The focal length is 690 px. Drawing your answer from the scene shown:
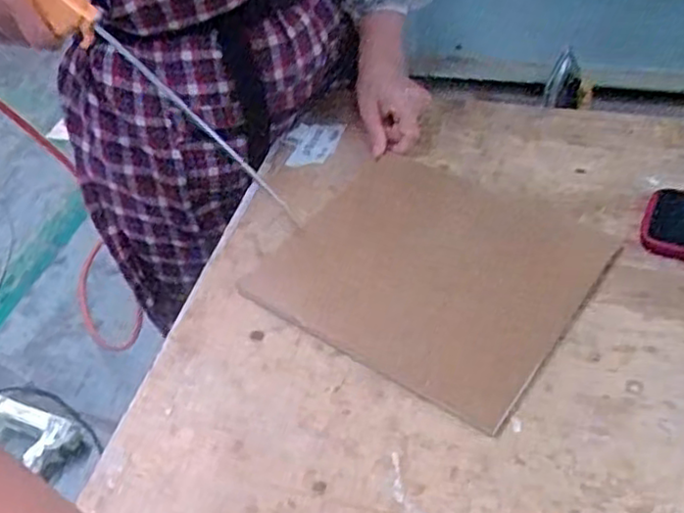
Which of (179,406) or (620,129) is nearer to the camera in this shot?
(179,406)

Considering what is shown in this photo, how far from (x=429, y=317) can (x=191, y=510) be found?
0.749 feet

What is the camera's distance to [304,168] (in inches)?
28.13

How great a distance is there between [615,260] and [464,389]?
0.186m

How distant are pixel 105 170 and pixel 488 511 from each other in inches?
20.74

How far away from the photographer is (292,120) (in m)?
0.744

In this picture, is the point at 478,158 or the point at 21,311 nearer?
the point at 478,158

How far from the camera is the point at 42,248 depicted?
6.083 feet

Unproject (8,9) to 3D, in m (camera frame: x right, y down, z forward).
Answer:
(-0.259, -0.192, 0.536)

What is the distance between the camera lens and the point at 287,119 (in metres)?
0.742

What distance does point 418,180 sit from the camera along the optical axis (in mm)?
684

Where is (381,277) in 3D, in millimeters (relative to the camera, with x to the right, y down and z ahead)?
(34, 18, 597)

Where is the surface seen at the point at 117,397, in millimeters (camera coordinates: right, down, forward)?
(-492, 310, 1510)

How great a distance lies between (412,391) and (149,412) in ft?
0.645

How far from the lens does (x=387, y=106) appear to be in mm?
709

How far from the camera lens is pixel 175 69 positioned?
26.63 inches

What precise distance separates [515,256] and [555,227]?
52 mm

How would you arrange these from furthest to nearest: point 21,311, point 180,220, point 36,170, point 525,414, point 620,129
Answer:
1. point 36,170
2. point 21,311
3. point 180,220
4. point 620,129
5. point 525,414

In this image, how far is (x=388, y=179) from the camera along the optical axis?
692 millimetres

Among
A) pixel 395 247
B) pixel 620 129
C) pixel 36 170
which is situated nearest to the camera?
pixel 395 247

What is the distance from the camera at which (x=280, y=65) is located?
0.704 meters

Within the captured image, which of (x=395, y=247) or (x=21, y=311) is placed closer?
(x=395, y=247)

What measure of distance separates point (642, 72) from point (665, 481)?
1.590 meters
